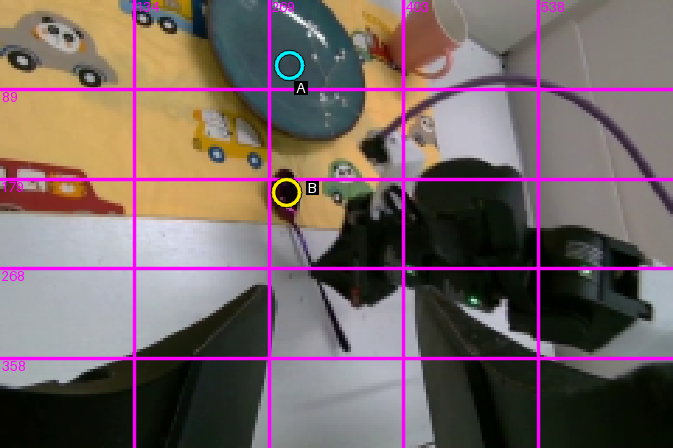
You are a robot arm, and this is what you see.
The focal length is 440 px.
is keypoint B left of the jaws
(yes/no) yes
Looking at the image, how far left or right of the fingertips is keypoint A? 7.7 centimetres left
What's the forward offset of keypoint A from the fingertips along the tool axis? about 41.2 centimetres
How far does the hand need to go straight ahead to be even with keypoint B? about 25.4 centimetres
